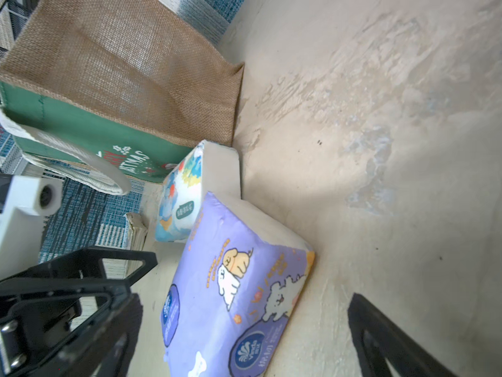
is the canvas bag located at x=109, y=76 on the right or left of the robot hand in this shot? Answer in JSON. -> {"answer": "left"}
In image coordinates, is the lilac pack located right or left of the canvas bag located at x=109, y=76? Answer in JSON. -> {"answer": "right"}
Seen from the camera, does the lilac pack have to move closer or farther to get over to the canvas bag located at x=109, y=76? Answer in JSON. -> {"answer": "farther"}
On screen, must the canvas bag located at x=109, y=76 move down or up to reach the lilac pack? Answer in JSON. -> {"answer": "down"}
